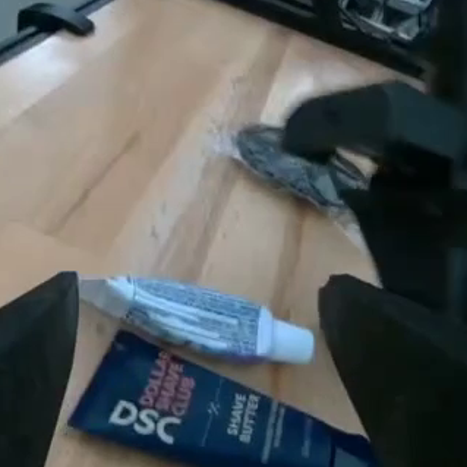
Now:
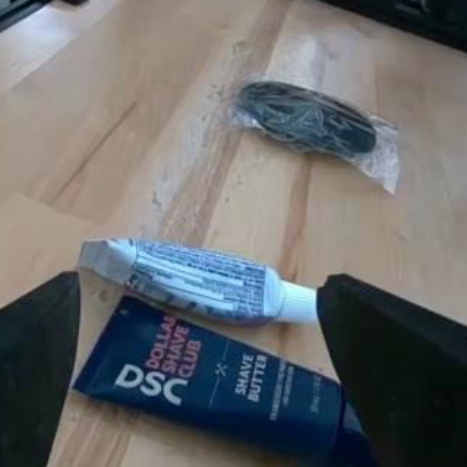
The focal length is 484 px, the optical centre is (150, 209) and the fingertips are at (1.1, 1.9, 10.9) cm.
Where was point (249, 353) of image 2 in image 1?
[242, 393]
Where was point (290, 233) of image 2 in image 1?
[283, 275]
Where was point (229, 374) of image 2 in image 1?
[221, 413]
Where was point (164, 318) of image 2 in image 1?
[159, 354]
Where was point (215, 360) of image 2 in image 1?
[208, 399]
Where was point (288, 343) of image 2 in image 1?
[281, 383]
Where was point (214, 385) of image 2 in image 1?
[207, 424]
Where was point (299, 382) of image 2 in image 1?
[290, 425]
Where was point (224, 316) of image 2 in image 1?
[218, 355]
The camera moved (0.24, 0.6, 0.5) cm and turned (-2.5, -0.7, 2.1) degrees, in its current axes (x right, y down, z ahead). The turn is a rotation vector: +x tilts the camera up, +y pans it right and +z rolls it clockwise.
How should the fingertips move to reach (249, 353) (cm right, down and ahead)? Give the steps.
Same point in image 1: (242, 393)
Lens distortion: small
With the camera's turn undone = (242, 393) rotated by (2.5, 0.7, -2.1) degrees = (253, 366)
Parallax in y = 366 - 353 = 13 px
Pixels from centre = 366 - 209 = 157 px
Depth = (focal length * move down - pixels from centre * move ahead) / parallax = (484 * 0.6 - 157 * 0.5) / 13 = (290.4 - 78.5) / 13 = 211.9 / 13 = 16.3 cm
Right of the camera = (x - centre x) * depth / focal length = (249 - 150) * 16.3 / 484 = 3.3 cm
Down from the camera = (y - centre y) * depth / focal length = (353 - 209) * 16.3 / 484 = 4.8 cm
Offset = (right, down, depth) - fingertips = (3.3, 4.8, 16.3) - (1.1, 1.9, 10.9) = (2.2, 2.9, 5.4) cm
Between the fingers? no
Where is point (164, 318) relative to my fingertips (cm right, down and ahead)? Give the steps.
Same point in image 1: (159, 354)
Lens distortion: small
With the camera's turn undone = (159, 354) rotated by (2.5, 0.7, -2.1) degrees = (170, 331)
Parallax in y = 331 - 318 = 13 px
Pixels from centre = 331 - 209 = 122 px
Depth = (focal length * move down - pixels from centre * move ahead) / parallax = (484 * 0.6 - 122 * 0.5) / 13 = (290.4 - 61) / 13 = 229.4 / 13 = 17.6 cm
Right of the camera = (x - centre x) * depth / focal length = (164 - 150) * 17.6 / 484 = 0.5 cm
Down from the camera = (y - centre y) * depth / focal length = (318 - 209) * 17.6 / 484 = 4.0 cm
Offset = (right, down, depth) - fingertips = (0.5, 4.0, 17.6) - (1.1, 1.9, 10.9) = (-0.6, 2.1, 6.7) cm
Between the fingers? no
